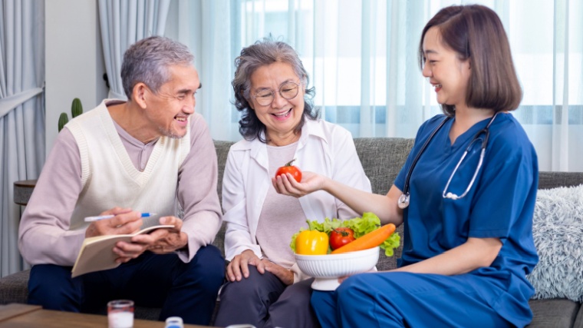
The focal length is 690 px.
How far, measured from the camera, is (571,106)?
9.99 feet

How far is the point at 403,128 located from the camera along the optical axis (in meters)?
3.38

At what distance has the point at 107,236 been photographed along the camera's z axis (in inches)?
71.8

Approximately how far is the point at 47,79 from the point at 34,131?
344 millimetres

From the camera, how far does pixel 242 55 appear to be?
2.53 meters

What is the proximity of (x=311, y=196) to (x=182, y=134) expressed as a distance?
19.9 inches

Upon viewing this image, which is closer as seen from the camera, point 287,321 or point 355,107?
point 287,321

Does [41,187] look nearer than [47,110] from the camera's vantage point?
Yes

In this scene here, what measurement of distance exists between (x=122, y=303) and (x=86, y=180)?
85 centimetres

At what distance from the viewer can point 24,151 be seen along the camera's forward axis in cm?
415

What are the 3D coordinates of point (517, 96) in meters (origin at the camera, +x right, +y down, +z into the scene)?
(0.64, -0.19, 1.93)

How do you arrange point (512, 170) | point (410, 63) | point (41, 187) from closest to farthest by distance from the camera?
point (512, 170) → point (41, 187) → point (410, 63)

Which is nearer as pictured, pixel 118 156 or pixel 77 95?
pixel 118 156

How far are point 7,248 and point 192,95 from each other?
2401mm

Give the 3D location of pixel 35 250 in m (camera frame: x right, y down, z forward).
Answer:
(-0.78, 0.26, 2.10)

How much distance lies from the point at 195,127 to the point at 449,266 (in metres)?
1.08

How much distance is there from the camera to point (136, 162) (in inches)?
92.7

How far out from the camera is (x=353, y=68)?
3.52m

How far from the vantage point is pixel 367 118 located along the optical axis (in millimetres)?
3451

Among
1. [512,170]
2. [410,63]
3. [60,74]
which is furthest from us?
[60,74]

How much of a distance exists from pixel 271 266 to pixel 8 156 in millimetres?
2462

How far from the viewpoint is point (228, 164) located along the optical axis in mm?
2578

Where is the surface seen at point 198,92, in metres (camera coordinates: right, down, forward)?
(-0.54, -0.41, 3.95)
